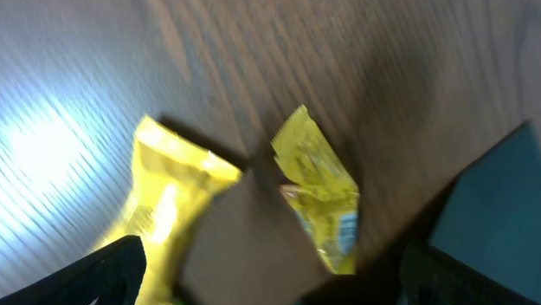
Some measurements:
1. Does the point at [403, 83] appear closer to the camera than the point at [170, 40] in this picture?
no
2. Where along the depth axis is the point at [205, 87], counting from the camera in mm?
roughly 180 millimetres
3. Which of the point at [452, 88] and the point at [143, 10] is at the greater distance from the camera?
the point at [452, 88]
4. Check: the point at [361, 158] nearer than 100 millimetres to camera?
no
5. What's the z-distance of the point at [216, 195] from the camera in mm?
roughly 193 millimetres
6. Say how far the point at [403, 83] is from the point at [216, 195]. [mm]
roughly 159 millimetres
